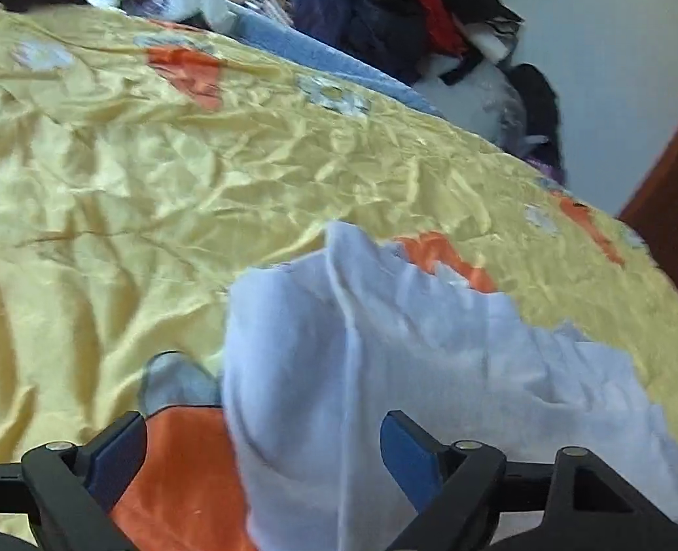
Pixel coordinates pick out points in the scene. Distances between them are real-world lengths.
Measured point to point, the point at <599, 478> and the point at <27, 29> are 21.7 in apart.
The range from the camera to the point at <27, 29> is 14.9 in.
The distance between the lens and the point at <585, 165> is 74.6 in.
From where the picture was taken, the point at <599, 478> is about 3.1 in away.
